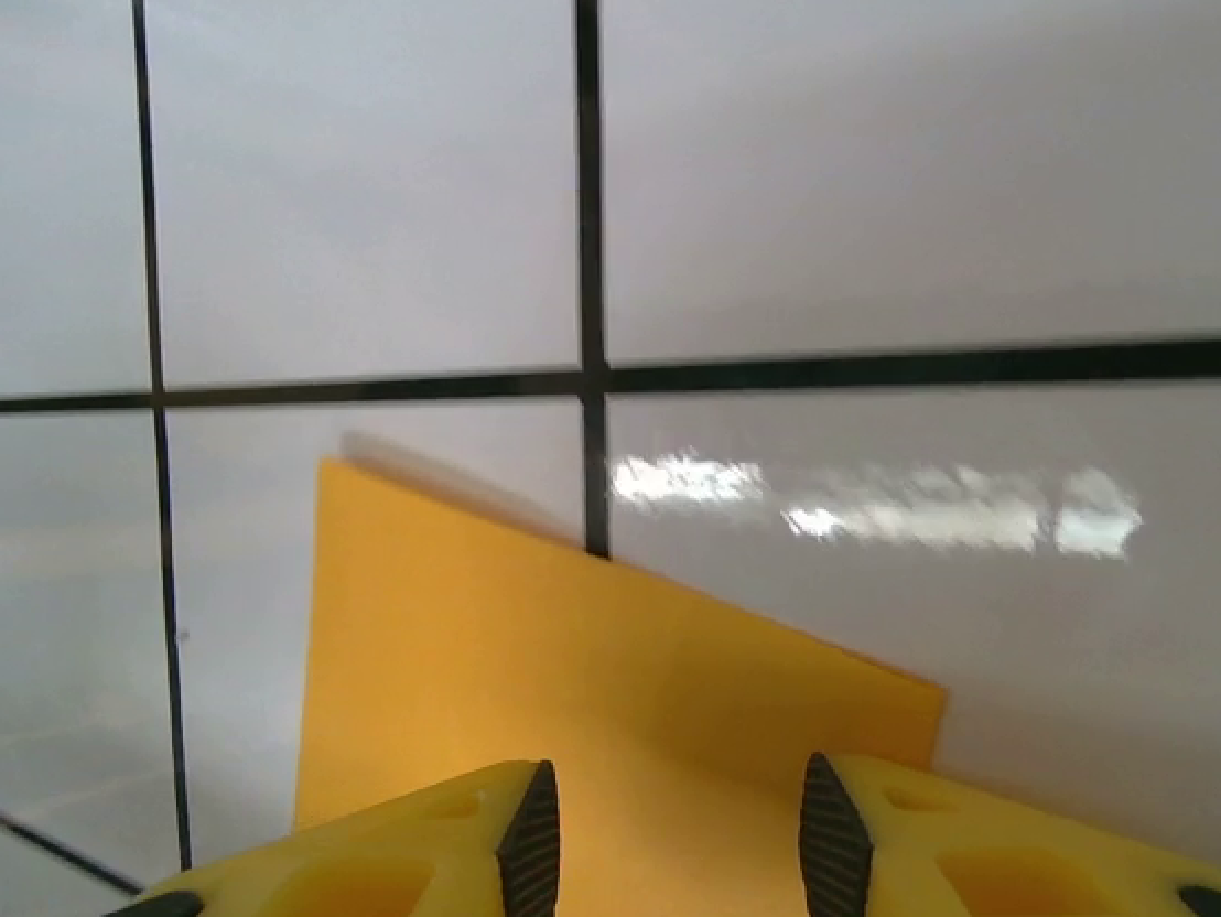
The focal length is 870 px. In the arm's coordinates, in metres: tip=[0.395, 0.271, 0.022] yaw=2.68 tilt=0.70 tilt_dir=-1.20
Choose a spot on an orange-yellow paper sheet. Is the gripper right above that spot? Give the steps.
Orange-yellow paper sheet: at (472, 642)
Going straight down, the gripper lands at: (725, 776)
Gap right in the image ≈ -0.040 m
Gap up in the image ≈ 0.013 m
Image right, in the arm's axes = (cos(yaw), sin(yaw)) = (cos(2.68), sin(2.68)) = (-0.895, 0.445)
Image up, in the arm's axes = (-sin(yaw), cos(yaw)) = (-0.445, -0.895)
Move = gap right × image right + gap up × image up = -0.040 × (-0.895, 0.445) + 0.013 × (-0.445, -0.895) = (0.030, -0.029) m
Target = tip + move = (0.395, 0.271) + (0.030, -0.029) = (0.425, 0.242) m
Distance to move = √(0.030² + (-0.029)²) = 0.042 m
Lined up (within 0.02 m)? 0.042 ≥ 0.02, so no
